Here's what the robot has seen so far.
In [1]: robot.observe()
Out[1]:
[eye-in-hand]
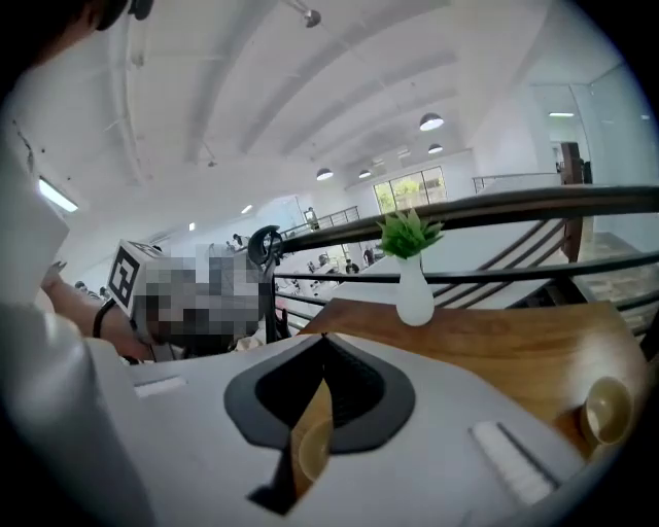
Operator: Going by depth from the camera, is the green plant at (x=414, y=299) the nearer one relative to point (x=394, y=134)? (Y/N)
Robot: Y
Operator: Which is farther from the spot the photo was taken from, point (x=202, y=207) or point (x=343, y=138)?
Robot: That would be point (x=343, y=138).
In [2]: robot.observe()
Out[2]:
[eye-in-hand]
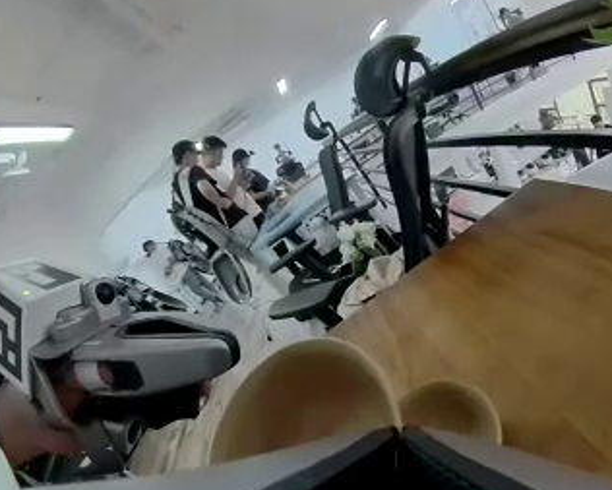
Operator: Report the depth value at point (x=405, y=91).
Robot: 0.66 meters.
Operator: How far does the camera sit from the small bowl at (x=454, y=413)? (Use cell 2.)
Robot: It's roughly 0.22 meters from the lens.
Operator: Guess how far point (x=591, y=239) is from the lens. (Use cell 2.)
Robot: The camera is 0.27 meters from point (x=591, y=239).
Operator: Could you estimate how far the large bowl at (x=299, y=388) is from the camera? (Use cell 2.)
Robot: Roughly 0.15 meters.
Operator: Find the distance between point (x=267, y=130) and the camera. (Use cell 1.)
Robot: The camera is 3.23 meters from point (x=267, y=130).
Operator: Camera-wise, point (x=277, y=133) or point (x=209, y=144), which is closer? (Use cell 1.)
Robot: point (x=209, y=144)
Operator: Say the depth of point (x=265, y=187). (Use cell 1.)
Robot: It's roughly 4.59 meters from the lens.
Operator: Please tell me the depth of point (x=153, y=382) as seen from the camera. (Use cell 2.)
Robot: It's 0.17 meters away.
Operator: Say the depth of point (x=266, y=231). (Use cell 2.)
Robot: About 2.24 meters.
